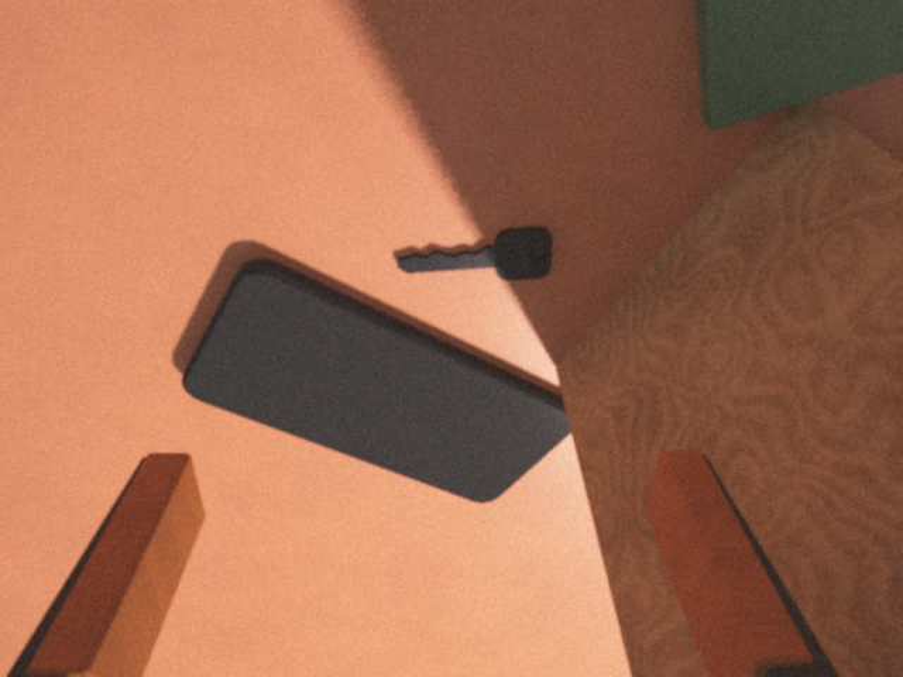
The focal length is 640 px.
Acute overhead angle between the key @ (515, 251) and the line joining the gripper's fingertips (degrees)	4°
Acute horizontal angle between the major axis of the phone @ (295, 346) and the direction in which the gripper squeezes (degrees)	32°
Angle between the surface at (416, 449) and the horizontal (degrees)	0°
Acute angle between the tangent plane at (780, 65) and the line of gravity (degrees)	90°
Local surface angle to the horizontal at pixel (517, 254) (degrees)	0°
